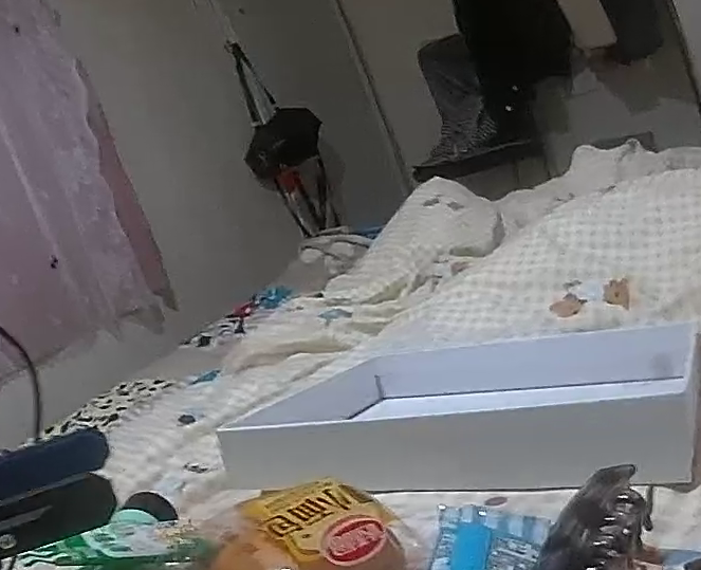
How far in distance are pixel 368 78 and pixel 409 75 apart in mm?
216

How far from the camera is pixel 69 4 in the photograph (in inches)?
71.27

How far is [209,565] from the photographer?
20.7 cm

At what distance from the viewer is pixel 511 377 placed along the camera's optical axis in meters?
0.47

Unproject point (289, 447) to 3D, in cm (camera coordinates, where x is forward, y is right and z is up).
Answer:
(34.7, -3.3, -8.9)

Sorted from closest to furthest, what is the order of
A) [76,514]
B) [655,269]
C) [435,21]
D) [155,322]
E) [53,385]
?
[76,514] < [655,269] < [53,385] < [155,322] < [435,21]

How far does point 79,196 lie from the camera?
1.78 m

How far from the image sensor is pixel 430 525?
0.857 ft

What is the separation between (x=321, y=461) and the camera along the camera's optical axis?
13.25 inches

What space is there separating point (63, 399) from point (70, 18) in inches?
46.90

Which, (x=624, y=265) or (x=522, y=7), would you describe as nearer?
(x=624, y=265)

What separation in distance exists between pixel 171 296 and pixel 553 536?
1.93 m

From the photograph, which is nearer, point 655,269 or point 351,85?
point 655,269

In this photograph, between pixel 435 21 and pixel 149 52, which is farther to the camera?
pixel 435 21

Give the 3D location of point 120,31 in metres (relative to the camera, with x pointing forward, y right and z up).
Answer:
(1.957, -0.716, 0.868)

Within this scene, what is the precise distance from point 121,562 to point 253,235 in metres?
2.14

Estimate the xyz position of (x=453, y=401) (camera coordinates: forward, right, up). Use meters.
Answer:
(0.482, 0.078, -0.085)

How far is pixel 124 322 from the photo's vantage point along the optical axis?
184.5 cm

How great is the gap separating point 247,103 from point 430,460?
2262 mm

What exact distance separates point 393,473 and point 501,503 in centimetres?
6.3

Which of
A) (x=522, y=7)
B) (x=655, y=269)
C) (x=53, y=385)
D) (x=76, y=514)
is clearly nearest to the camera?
(x=76, y=514)

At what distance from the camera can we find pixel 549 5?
2271mm

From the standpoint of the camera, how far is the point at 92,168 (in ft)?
5.97
